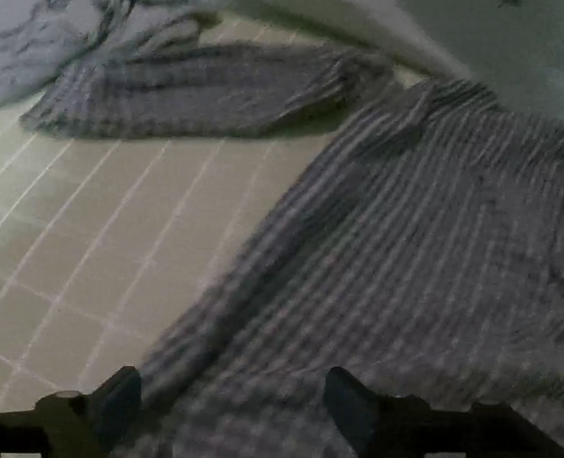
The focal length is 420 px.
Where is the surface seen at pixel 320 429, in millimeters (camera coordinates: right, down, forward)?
(24, 111, 213)

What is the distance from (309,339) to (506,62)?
1.404 feet

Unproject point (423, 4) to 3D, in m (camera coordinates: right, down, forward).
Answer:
(0.171, -0.265, 0.415)

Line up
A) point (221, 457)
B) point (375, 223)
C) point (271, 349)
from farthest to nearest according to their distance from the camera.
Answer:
point (375, 223), point (271, 349), point (221, 457)

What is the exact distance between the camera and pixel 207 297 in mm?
246

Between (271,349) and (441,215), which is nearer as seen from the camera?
(271,349)

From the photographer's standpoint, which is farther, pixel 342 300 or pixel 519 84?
pixel 519 84

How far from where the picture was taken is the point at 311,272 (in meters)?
0.275

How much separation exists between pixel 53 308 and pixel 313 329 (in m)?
0.167

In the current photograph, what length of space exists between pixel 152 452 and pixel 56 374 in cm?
7.5

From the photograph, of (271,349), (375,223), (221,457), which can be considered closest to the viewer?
(221,457)

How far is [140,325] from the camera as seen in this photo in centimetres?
23.7

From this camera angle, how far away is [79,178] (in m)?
0.301

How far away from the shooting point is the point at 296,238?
0.913 feet

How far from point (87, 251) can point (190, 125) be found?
147 millimetres

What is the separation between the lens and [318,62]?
402 millimetres

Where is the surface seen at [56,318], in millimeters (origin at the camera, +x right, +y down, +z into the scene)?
(-141, 55, 227)

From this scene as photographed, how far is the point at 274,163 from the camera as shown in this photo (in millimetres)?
347

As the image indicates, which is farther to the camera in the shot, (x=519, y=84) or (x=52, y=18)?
(x=519, y=84)

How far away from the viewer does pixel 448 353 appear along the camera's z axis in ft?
0.801

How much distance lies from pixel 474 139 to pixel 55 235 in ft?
1.242

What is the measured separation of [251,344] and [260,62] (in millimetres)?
285

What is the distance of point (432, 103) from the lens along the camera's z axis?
38.9 centimetres
